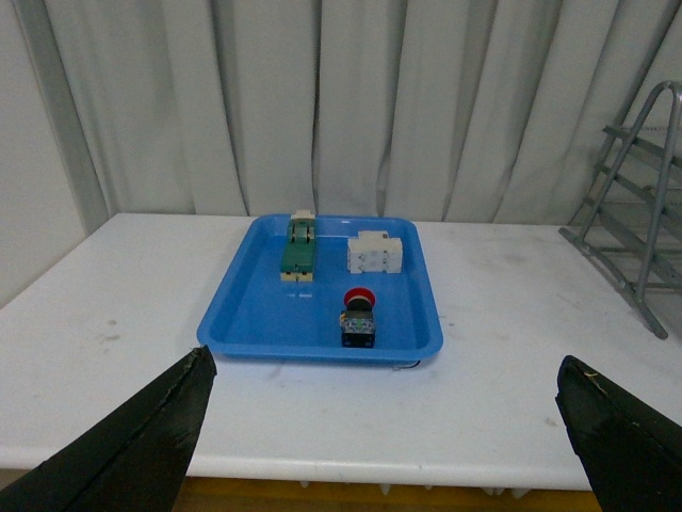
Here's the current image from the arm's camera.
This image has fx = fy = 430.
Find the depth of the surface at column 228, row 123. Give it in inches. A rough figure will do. 26 inches
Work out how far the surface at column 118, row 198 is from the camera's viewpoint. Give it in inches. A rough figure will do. 29 inches
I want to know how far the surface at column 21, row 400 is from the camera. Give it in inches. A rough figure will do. 16 inches
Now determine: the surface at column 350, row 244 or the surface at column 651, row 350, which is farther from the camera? The surface at column 350, row 244
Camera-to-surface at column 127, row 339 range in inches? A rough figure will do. 19 inches
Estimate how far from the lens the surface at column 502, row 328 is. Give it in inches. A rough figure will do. 20 inches
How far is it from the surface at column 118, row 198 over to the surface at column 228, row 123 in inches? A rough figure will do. 10 inches
